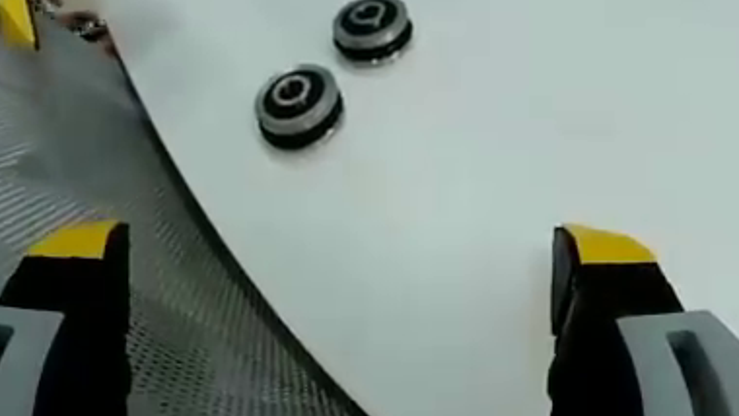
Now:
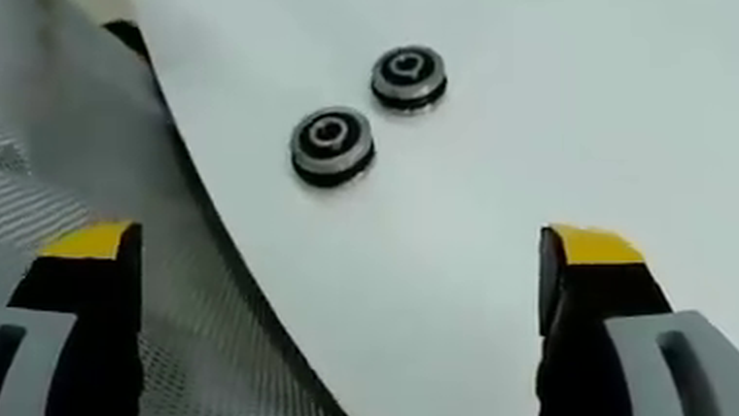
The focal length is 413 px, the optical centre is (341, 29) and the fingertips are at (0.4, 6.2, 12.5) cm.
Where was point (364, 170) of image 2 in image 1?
[333, 127]
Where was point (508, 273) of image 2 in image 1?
[494, 236]
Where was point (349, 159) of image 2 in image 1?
[315, 115]
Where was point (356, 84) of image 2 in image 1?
[319, 43]
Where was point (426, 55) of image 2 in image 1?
[388, 2]
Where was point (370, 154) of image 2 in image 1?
[337, 109]
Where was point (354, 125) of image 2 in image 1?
[318, 80]
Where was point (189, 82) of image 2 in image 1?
[157, 68]
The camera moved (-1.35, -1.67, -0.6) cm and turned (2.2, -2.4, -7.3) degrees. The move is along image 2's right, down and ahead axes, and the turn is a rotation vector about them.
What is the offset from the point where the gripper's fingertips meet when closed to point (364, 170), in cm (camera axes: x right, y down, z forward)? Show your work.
Same point in image 1: (333, 127)
Lens distortion: too large to triangulate
Estimated depth: about 20.1 cm
Right of the camera: about 1.2 cm
Down from the camera: about 7.1 cm
From the fingertips = (right, down, depth) - fingertips = (1.2, 7.1, 20.1) - (0.4, 6.2, 12.5) = (0.8, 0.9, 7.6) cm
Between the fingers? no
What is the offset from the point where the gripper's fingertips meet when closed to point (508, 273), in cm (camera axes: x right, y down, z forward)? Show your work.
Same point in image 1: (494, 236)
Lens distortion: too large to triangulate
Estimated depth: about 13.8 cm
Right of the camera: about 6.8 cm
Down from the camera: about 10.0 cm
From the fingertips = (right, down, depth) - fingertips = (6.8, 10.0, 13.8) - (0.4, 6.2, 12.5) = (6.4, 3.8, 1.3) cm
Between the fingers? no
